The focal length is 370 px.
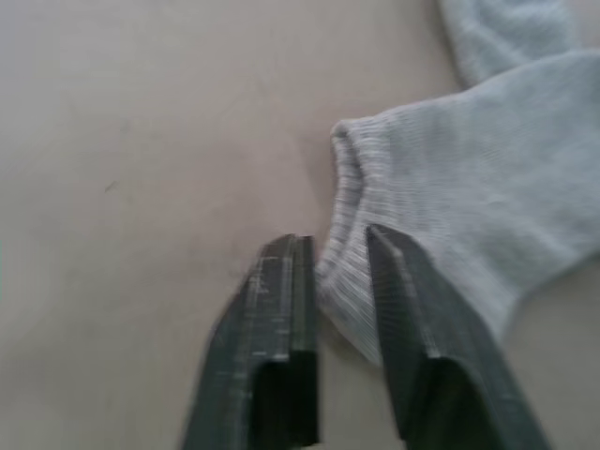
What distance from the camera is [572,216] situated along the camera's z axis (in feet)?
0.46

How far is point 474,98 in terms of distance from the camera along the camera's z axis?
141mm

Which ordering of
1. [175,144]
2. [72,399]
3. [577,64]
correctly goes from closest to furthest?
[72,399]
[175,144]
[577,64]

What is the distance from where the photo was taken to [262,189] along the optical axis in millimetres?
120

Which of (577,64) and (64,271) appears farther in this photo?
(577,64)

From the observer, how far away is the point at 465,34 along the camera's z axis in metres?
0.17

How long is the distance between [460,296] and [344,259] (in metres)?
0.04

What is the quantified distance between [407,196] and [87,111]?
0.345 ft

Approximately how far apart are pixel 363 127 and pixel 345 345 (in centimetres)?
6.7

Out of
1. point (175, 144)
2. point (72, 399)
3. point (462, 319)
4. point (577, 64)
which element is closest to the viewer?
point (462, 319)

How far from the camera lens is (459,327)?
2.45 inches

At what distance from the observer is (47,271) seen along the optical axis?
0.315ft

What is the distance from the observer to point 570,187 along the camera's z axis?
14.6 cm

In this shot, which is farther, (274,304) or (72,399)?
(72,399)

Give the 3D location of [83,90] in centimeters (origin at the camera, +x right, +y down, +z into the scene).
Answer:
(-6.9, -4.2, 11.6)

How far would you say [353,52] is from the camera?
0.16 m

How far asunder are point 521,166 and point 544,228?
0.03m

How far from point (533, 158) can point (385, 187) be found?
0.07m

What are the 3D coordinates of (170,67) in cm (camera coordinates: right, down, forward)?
(-4.5, -5.4, 12.8)

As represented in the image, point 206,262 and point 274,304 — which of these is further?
point 206,262

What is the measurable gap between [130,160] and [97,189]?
1.3cm

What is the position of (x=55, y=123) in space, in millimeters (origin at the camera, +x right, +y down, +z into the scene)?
(-74, -30, 110)

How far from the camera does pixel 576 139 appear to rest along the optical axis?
0.16m
